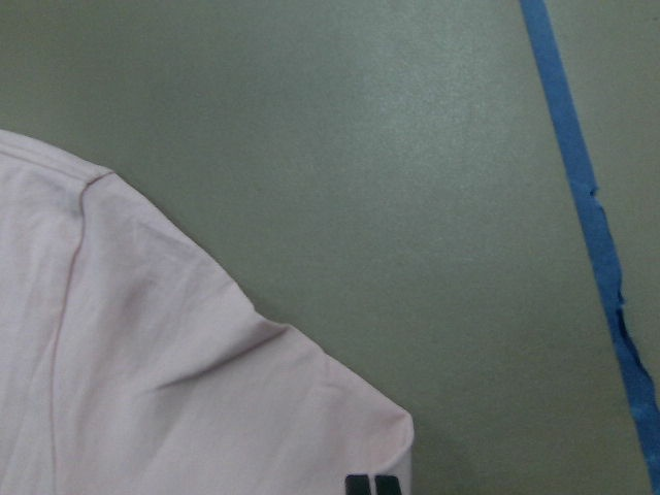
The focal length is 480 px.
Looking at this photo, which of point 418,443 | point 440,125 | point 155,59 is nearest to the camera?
point 418,443

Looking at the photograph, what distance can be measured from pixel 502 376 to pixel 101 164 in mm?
193

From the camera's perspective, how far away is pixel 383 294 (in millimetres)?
189

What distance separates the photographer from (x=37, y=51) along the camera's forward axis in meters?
0.23

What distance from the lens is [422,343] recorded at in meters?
0.18

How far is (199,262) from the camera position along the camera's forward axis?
0.659 feet

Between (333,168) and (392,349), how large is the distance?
0.08 meters

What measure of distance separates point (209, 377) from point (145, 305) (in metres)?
0.04

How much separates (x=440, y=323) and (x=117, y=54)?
194 millimetres

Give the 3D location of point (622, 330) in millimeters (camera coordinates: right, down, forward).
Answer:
(107, 31, 175)

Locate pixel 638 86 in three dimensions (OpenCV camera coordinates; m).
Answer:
(0.125, -0.065, 0.193)

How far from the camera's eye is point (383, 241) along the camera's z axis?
0.19 m

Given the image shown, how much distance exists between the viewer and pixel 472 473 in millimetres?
172

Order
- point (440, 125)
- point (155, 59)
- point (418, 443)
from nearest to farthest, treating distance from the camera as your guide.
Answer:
point (418, 443)
point (440, 125)
point (155, 59)

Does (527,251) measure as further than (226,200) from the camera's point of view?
No

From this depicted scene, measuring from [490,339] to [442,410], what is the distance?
0.03 metres

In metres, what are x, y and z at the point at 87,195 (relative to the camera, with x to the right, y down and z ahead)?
(-0.109, -0.023, 0.214)

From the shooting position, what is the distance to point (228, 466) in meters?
0.18

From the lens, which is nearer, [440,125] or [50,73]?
[440,125]

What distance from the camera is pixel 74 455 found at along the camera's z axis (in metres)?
0.19

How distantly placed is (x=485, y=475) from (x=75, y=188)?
0.21 metres

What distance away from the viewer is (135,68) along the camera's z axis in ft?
0.74

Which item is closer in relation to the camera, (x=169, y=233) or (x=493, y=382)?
(x=493, y=382)
